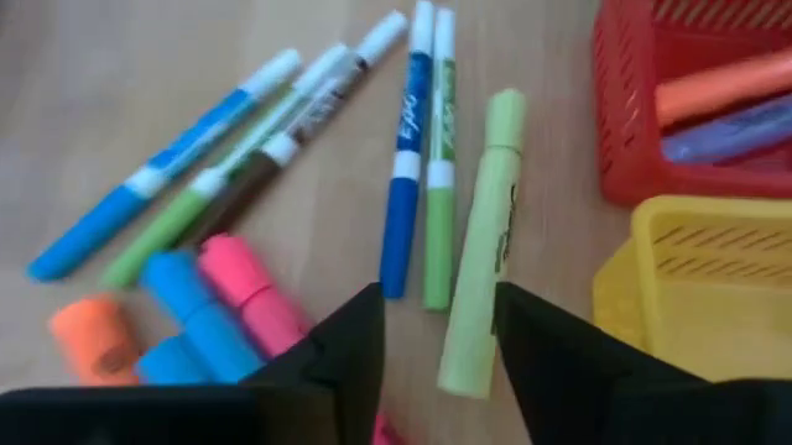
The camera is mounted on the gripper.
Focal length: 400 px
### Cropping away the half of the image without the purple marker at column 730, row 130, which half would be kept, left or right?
right

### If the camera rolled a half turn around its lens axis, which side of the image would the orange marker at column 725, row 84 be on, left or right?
left

